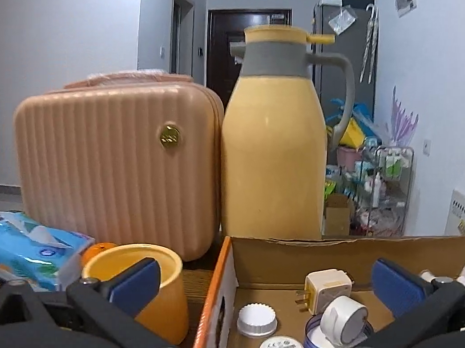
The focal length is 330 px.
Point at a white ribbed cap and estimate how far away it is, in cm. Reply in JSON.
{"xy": [257, 320], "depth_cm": 30.4}
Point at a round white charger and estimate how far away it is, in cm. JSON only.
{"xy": [344, 322], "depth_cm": 26.2}
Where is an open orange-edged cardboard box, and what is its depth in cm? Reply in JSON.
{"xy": [351, 251], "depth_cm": 37.3}
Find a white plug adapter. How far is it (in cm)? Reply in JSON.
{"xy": [326, 289], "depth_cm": 32.4}
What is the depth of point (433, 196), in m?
1.606
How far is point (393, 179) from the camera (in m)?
1.905
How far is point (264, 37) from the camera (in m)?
0.369
